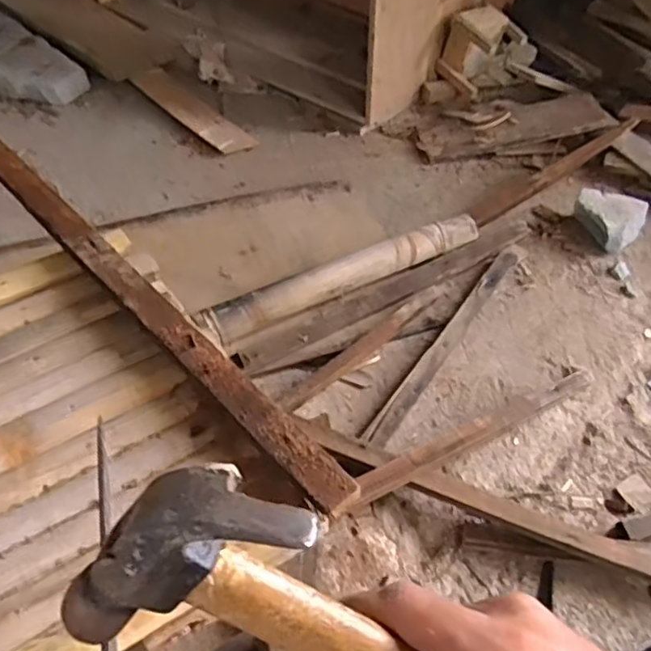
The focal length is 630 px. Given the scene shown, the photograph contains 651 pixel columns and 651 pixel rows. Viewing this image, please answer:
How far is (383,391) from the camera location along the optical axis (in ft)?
3.301

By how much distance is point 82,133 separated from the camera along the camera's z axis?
153.8 cm

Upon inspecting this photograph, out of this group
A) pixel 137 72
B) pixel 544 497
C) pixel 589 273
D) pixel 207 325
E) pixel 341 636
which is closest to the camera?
pixel 341 636

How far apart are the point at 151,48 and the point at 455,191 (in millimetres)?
915

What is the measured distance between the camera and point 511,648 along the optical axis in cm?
20.4

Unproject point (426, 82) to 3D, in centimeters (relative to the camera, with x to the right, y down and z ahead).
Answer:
(24.6, -58.1, 156.4)

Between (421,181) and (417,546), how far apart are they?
2.683ft

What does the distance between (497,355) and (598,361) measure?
17.4cm

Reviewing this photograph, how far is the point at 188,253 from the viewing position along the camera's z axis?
1213 millimetres

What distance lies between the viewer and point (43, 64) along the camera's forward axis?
1555 mm

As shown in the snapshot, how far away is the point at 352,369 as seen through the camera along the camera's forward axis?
41.17 inches

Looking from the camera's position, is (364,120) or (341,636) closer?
(341,636)

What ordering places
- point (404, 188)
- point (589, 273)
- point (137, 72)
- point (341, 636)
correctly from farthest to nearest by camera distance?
point (137, 72), point (404, 188), point (589, 273), point (341, 636)

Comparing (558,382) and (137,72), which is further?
(137,72)

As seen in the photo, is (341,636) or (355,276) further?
(355,276)

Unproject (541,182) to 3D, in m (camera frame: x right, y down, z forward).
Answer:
(0.446, -0.293, 1.307)

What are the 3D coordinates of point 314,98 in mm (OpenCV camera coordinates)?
(-23, -548, 1591)

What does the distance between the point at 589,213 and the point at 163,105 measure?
3.305 feet

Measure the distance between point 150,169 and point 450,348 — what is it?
0.788 m

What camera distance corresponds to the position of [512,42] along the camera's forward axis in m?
1.572

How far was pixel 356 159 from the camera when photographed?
1454mm

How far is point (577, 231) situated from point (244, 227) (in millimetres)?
659

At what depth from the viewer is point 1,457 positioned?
0.479 m
